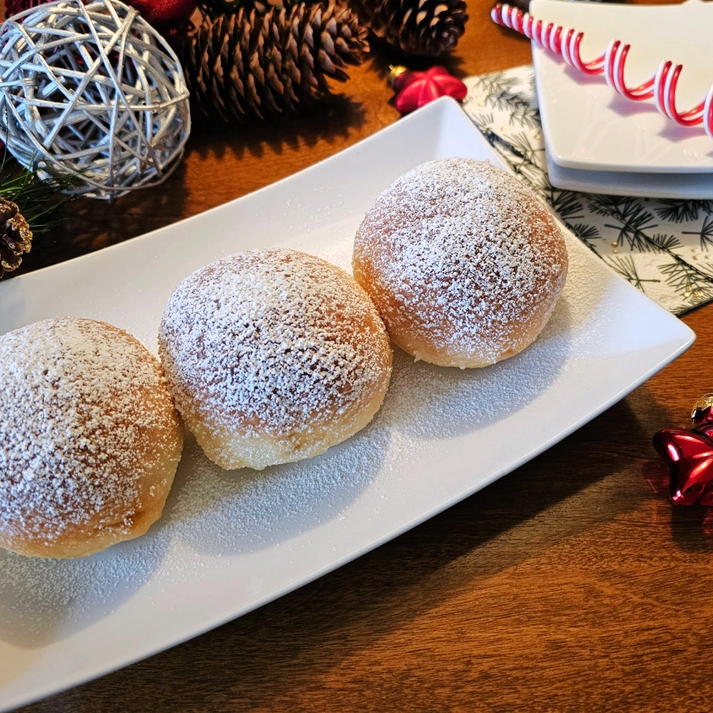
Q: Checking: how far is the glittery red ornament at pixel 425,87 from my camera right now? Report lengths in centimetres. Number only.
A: 46.4
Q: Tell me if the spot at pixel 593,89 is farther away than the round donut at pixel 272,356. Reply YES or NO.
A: YES
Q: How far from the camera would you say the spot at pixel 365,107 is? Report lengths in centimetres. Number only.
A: 48.1
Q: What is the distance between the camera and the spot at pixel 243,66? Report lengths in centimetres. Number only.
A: 45.2
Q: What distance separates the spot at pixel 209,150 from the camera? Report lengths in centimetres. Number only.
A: 46.2
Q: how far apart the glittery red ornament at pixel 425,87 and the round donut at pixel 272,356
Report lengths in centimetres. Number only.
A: 19.2
